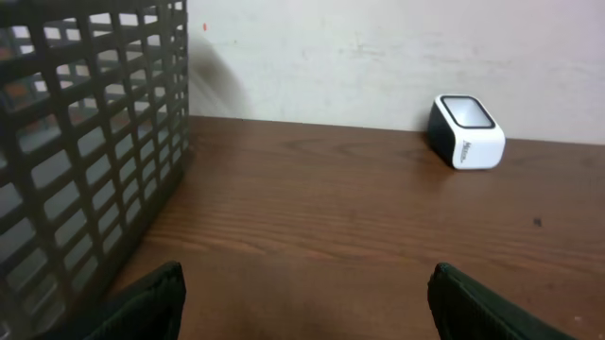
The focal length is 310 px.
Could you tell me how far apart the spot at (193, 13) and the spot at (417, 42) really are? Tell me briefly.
Somewhere around 15.8in.

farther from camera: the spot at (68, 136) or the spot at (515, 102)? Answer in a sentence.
The spot at (515, 102) is farther.

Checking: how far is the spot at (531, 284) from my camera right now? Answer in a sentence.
The camera is 12.0in from the spot at (531, 284).

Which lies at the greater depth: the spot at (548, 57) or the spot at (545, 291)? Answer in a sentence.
The spot at (548, 57) lies farther out.

